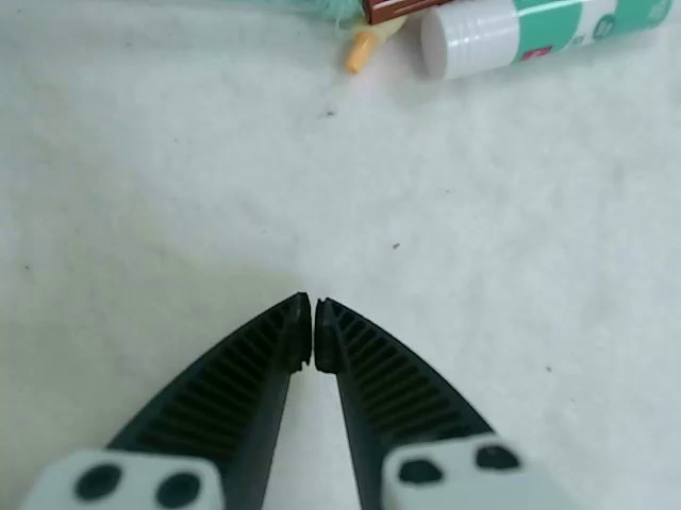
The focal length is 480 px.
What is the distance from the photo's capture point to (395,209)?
0.166 m

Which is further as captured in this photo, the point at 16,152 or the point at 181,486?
the point at 16,152

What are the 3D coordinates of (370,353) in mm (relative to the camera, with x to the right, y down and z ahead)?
(5, 23, 111)

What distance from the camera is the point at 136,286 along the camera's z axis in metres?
0.154

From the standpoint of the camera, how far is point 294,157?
16.4 cm

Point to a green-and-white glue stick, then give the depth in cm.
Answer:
[532, 30], 16.2 cm

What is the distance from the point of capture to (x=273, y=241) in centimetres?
16.0

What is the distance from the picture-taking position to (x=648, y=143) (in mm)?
179

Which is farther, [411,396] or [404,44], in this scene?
[404,44]

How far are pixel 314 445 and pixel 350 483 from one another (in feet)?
0.053

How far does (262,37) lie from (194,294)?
0.301ft

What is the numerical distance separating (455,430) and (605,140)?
0.456 ft

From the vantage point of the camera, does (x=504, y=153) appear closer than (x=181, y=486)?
No

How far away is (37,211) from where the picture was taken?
154 mm

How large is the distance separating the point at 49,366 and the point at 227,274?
6.0cm

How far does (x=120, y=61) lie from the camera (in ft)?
0.535

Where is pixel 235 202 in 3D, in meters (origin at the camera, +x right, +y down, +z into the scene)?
(-0.039, -0.018, 0.160)

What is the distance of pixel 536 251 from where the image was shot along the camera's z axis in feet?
0.554
